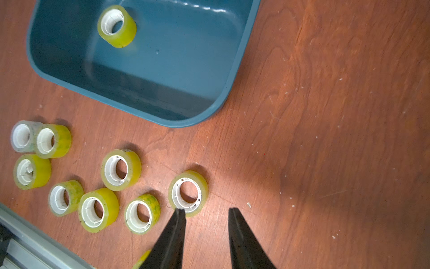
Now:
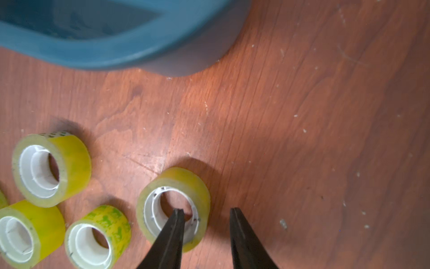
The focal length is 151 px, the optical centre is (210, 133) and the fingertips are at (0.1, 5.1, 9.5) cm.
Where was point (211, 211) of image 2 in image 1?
[208, 194]
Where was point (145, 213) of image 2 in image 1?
[172, 194]
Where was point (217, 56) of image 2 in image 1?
[213, 115]
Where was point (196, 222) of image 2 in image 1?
[199, 200]
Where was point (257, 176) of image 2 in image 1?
[234, 176]
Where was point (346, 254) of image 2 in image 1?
[284, 223]
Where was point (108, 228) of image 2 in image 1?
[150, 204]
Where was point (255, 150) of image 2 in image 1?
[233, 162]
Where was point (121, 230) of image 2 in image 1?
[156, 207]
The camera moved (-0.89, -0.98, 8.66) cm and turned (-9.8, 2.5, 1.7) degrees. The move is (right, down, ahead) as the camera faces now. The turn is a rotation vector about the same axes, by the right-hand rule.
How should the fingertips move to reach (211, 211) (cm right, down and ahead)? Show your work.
In image 1: (208, 194)
Lens distortion: small
Without the rotation = (208, 194) rotated by (9.8, -2.5, -1.7) degrees = (203, 166)
Disparity in y = 166 − 211 = -45 px
Pixels from centre = 166 − 133 = 33 px
Depth = (focal length × move down − pixels from centre × move ahead) ÷ disparity = (151 × (-0.98) − 33 × 8.66) ÷ (-45) = (-147.98 − 285.78) ÷ (-45) = -433.76 ÷ (-45) = 9.6 cm
Right of the camera ≈ 0.1 cm
Down from the camera ≈ 4.6 cm
Offset = (right, down, depth) − fingertips = (0.1, 4.6, 9.6) − (0.1, 5.1, 9.5) = (0.0, -0.5, 0.1) cm
Between the fingers? yes
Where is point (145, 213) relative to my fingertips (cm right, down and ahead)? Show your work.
In image 1: (172, 194)
Lens distortion: small
Without the rotation = (172, 194) rotated by (9.8, -2.5, -1.7) degrees = (168, 167)
Disparity in y = 167 − 213 = -46 px
Pixels from centre = 167 − 133 = 34 px
Depth = (focal length × move down − pixels from centre × move ahead) ÷ disparity = (151 × (-0.98) − 34 × 8.66) ÷ (-46) = (-147.98 − 294.44) ÷ (-46) = -442.42 ÷ (-46) = 9.6 cm
Right of the camera ≈ -4.1 cm
Down from the camera ≈ 4.7 cm
Offset = (right, down, depth) − fingertips = (-4.1, 4.7, 9.6) − (0.1, 5.1, 9.5) = (-4.2, -0.4, 0.1) cm
Between the fingers? maybe
